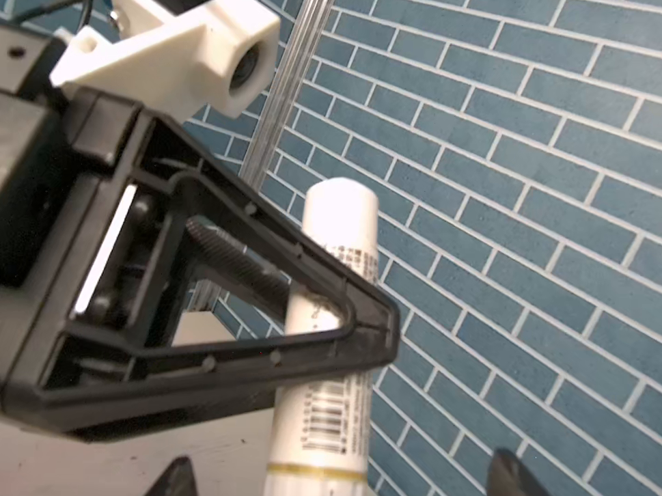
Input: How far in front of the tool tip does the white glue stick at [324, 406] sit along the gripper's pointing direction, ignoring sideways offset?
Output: About 18 millimetres, forward only.
